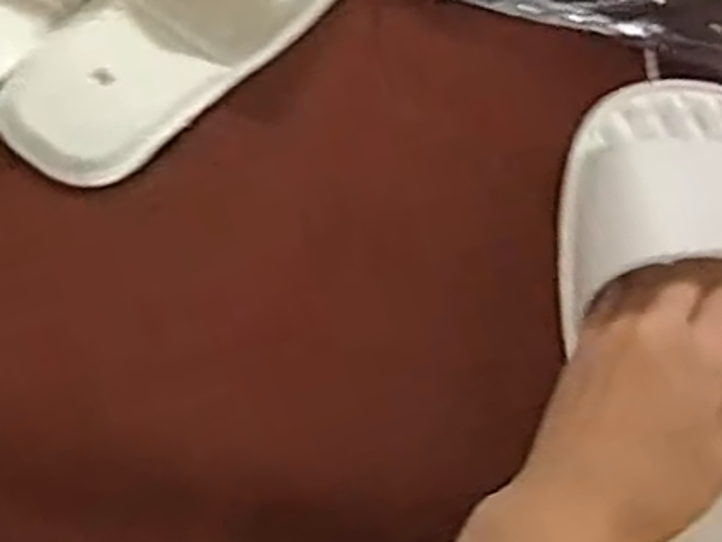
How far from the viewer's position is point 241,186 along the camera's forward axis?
1.732 feet

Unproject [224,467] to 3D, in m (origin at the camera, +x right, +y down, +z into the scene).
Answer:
(-0.059, 0.087, 0.497)

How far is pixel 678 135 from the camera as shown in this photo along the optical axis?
1.647 ft

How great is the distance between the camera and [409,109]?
52.8 cm

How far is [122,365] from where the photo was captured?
1.664 ft

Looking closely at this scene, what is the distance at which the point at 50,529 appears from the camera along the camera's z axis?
0.492m

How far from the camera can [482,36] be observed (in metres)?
0.550

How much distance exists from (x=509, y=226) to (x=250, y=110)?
0.140 m

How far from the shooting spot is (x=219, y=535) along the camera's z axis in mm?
492

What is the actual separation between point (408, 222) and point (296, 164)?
0.206ft

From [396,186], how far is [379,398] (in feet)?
0.322

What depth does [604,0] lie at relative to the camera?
565 mm

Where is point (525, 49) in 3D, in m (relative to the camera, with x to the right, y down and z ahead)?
(0.083, -0.111, 0.544)

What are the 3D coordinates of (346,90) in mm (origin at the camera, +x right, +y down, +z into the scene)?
(-6, -88, 536)

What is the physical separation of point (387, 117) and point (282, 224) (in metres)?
0.071

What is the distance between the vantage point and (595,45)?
1.792ft

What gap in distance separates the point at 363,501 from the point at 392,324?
8.0 centimetres
